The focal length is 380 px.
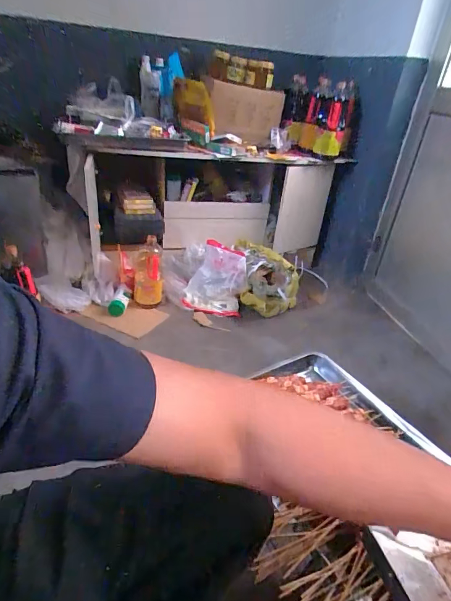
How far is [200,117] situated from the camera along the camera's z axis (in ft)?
4.611

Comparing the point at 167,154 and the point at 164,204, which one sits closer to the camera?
the point at 167,154

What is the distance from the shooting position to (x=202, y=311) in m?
1.530

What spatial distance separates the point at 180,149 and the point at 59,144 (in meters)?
0.409

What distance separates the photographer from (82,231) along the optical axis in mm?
1471

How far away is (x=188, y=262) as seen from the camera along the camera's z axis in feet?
5.095

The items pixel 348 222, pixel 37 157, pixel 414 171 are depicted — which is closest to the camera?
pixel 37 157

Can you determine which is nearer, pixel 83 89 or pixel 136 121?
pixel 136 121

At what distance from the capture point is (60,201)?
1.426 metres

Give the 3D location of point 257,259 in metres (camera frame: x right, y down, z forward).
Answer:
(0.129, -0.161, 1.527)

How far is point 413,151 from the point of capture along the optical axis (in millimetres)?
1475

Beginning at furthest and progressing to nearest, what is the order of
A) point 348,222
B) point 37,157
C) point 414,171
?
point 348,222, point 414,171, point 37,157

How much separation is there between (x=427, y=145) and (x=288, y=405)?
150.7cm

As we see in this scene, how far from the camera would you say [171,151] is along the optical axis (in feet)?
4.452

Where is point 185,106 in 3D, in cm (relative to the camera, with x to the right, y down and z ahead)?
(-14.3, -69.5, 138.2)

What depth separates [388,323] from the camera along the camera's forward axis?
1362 millimetres

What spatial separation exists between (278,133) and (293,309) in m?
0.698

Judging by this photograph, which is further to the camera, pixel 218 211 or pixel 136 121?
pixel 218 211

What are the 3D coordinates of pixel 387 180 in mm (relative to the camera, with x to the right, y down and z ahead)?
(712, -526, 1697)

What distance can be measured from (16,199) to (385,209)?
1486mm

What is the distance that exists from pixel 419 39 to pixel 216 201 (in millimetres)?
1046

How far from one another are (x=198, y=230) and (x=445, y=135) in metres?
0.976

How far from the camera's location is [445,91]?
52.84 inches
